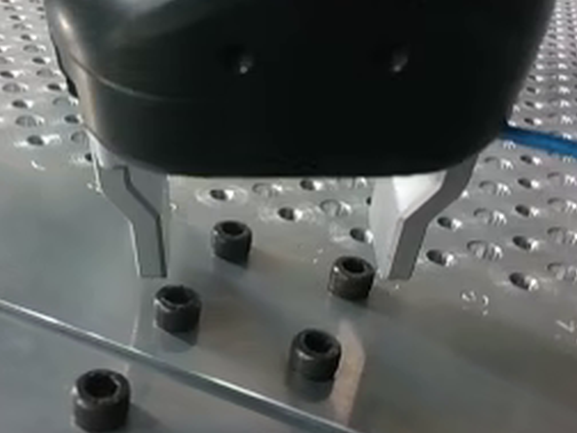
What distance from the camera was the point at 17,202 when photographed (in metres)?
0.171

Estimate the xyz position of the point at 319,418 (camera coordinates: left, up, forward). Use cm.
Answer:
(-0.5, -3.6, 12.5)

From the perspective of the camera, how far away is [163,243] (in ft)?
0.506

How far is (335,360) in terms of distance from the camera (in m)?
0.133

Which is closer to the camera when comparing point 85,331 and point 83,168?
point 85,331

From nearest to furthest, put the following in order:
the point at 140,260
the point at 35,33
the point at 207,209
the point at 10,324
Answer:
1. the point at 10,324
2. the point at 140,260
3. the point at 207,209
4. the point at 35,33

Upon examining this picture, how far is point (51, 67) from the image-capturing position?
0.257 m

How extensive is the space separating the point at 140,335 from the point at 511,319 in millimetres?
83

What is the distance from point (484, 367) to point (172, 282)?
2.66 inches

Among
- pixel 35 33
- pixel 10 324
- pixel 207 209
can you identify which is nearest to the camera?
pixel 10 324

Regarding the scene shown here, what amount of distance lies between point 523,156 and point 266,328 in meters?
0.141

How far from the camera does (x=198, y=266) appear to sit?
0.525 feet

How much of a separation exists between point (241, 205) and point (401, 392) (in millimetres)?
73

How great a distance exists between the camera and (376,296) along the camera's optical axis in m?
0.161

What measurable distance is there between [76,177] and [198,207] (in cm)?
3.5

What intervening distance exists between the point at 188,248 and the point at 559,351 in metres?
0.085

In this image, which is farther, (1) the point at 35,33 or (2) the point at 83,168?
(1) the point at 35,33

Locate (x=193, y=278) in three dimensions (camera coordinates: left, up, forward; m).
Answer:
(0.021, -0.014, 0.155)

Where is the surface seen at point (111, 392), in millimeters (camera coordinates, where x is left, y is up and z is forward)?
(31, -31, 118)

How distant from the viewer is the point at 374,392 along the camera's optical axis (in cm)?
13.3

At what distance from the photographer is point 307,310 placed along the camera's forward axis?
152 millimetres

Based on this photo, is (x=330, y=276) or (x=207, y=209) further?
(x=207, y=209)

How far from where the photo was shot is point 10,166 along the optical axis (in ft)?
0.613
